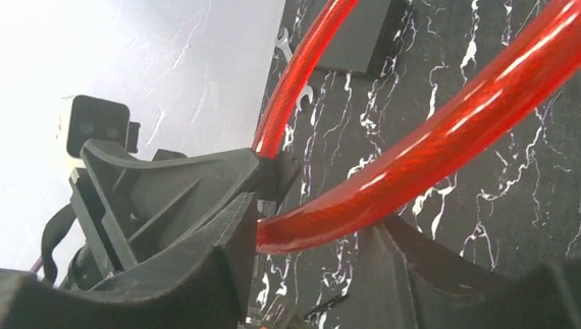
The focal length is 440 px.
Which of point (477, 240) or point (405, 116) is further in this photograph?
point (405, 116)

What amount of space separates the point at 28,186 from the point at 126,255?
0.47 metres

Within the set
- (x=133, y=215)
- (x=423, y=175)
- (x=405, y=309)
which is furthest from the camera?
(x=133, y=215)

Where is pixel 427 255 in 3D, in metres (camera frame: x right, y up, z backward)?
(0.028, -0.018, -0.089)

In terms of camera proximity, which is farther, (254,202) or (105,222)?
(105,222)

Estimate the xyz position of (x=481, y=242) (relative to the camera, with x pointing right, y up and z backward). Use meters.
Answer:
(0.168, -0.069, -0.383)

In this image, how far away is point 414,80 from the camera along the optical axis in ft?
1.58

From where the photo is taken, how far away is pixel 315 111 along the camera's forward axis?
2.029ft

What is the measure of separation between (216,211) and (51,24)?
1.759 ft

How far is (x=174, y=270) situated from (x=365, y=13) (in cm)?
51.0

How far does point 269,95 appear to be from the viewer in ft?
2.40

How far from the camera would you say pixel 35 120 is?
606mm

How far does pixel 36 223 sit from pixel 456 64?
573 millimetres

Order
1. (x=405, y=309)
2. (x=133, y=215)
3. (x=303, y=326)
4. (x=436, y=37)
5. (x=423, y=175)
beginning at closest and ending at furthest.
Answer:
1. (x=405, y=309)
2. (x=423, y=175)
3. (x=133, y=215)
4. (x=436, y=37)
5. (x=303, y=326)

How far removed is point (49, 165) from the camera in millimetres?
621

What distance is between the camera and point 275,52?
738 millimetres

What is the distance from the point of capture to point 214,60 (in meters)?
0.75

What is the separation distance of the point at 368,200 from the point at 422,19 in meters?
0.44

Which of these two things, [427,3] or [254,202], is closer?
[254,202]

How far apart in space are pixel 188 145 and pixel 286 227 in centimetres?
61.6

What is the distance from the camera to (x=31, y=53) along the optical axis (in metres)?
0.60

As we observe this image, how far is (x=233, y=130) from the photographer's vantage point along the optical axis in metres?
0.78

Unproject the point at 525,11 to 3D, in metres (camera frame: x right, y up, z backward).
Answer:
(0.218, 0.142, -0.392)
